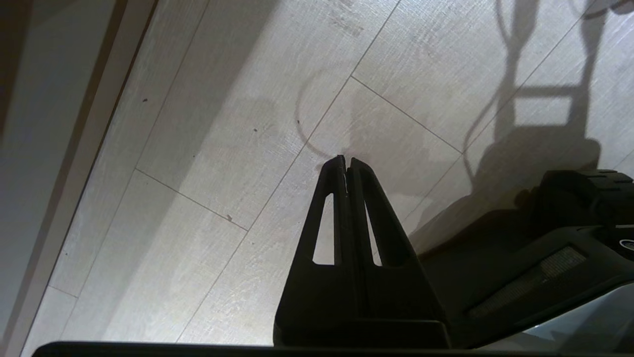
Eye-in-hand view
the point at (x=36, y=210) depth (from camera): 451 mm
viewer distance to the point at (x=237, y=156): 473 mm
3D dist the point at (x=237, y=156) to the point at (x=36, y=210): 293 mm
the point at (x=610, y=313) camera range: 251 mm
